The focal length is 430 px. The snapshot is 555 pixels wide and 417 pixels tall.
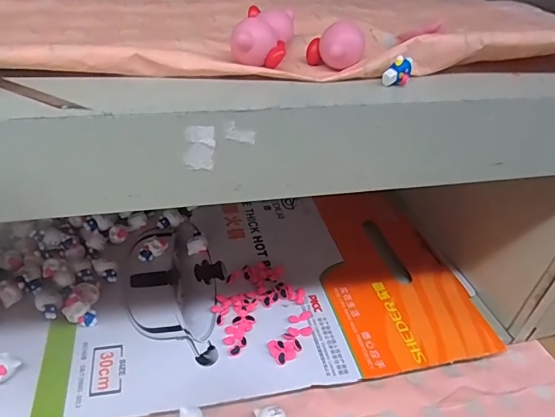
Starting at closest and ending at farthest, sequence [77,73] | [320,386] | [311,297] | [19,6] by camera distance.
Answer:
[77,73] < [19,6] < [320,386] < [311,297]

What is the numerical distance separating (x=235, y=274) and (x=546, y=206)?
0.319 meters

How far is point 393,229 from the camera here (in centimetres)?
58.3

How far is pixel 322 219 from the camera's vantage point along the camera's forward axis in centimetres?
59.6

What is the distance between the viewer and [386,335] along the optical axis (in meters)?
0.454

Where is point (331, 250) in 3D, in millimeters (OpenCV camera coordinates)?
(68, 54, 555)

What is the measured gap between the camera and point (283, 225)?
1.893 feet

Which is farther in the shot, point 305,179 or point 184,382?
point 184,382

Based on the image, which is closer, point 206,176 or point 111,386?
point 206,176

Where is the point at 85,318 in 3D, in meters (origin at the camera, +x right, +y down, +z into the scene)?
(-0.190, 0.109, 0.415)

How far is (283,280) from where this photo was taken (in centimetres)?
49.8

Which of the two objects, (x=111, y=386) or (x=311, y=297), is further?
(x=311, y=297)

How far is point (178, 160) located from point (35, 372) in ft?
0.895

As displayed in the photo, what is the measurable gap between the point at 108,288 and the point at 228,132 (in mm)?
299

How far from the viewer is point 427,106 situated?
26.7 centimetres

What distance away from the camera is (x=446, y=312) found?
0.476 m

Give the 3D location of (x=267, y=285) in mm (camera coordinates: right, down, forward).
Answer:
(-12, 87, 488)

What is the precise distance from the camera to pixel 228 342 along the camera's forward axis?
1.390 ft

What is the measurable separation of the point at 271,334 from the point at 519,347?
270mm

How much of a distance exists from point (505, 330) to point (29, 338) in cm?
48.7

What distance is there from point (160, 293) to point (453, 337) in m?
0.312

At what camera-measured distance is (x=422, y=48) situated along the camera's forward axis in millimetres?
289

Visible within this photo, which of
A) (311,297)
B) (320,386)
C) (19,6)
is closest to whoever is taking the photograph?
(19,6)
